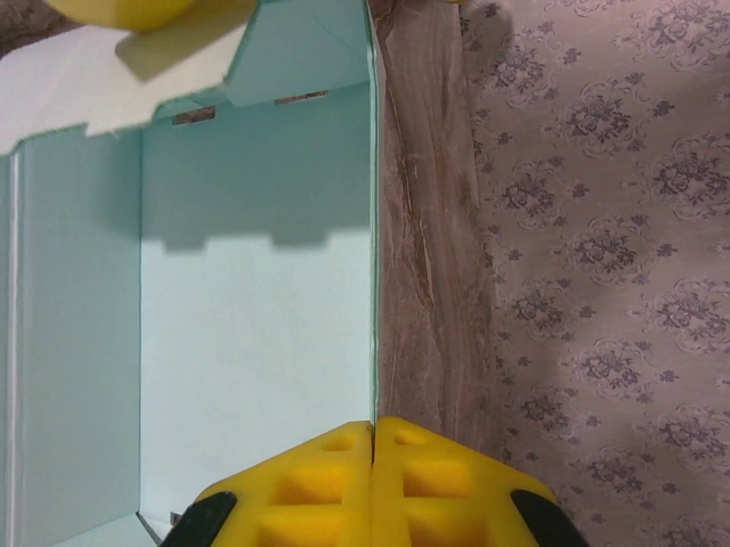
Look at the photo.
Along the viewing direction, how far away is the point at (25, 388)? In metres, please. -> 0.135 m
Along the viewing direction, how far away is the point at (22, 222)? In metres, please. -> 0.135 m
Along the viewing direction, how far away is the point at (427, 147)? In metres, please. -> 0.342 m
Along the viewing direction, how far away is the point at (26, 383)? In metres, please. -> 0.135 m
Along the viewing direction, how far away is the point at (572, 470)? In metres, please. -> 0.475 m
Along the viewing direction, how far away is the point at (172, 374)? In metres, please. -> 0.168 m
